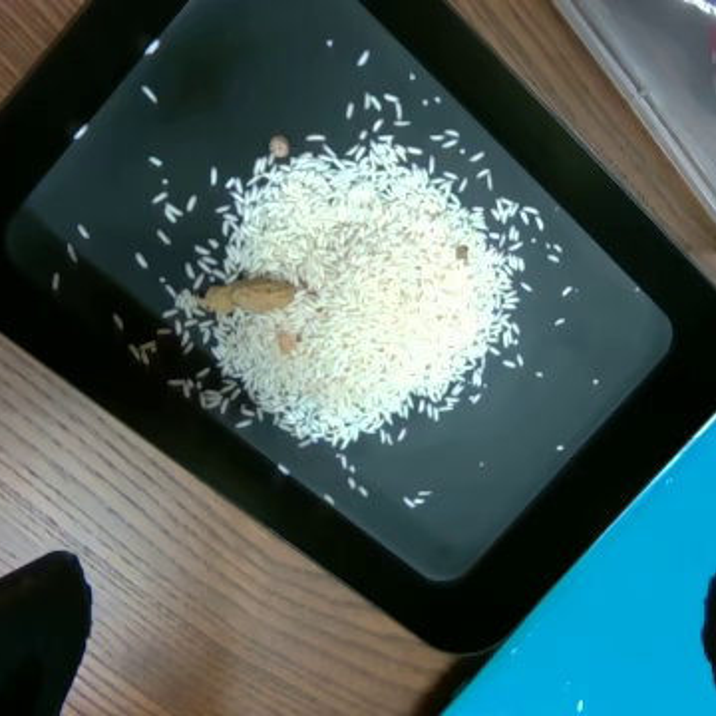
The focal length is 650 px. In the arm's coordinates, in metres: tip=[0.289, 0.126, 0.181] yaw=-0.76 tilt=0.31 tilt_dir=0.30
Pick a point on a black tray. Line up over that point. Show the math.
Black tray: pixel (458, 559)
Going straight down, the gripper lands at: (329, 359)
Offset right in the image ≈ 0.060 m
Offset up in the image ≈ -0.098 m
Image right, in the arm's axes = (cos(yaw), sin(yaw)) = (cos(-0.76), sin(-0.76)) = (0.725, -0.689)
Image up, in the arm's axes = (-sin(yaw), cos(yaw)) = (0.689, 0.725)
Move = offset right × image right + offset up × image up = 0.060 × (0.725, -0.689) + (-0.098) × (0.689, 0.725) = (-0.024, -0.112) m
Target = tip + move = (0.289, 0.126) + (-0.024, -0.112) = (0.265, 0.014) m
Length of the move = √((-0.024)² + (-0.112)²) = 0.115 m
Lined up before moving (within 0.02 m)? 0.115 ≥ 0.02, so no
